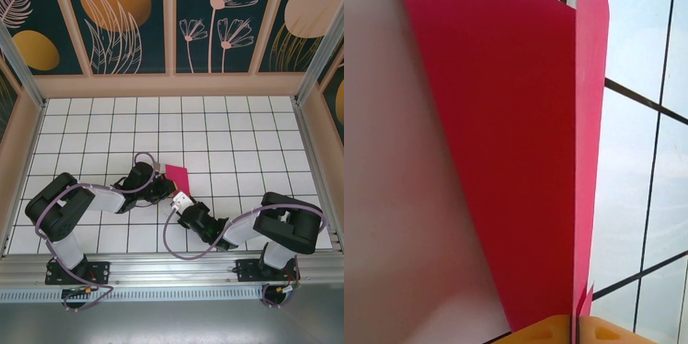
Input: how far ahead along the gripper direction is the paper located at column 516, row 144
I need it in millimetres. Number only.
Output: 28
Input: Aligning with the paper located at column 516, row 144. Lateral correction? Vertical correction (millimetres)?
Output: left by 16, up by 42
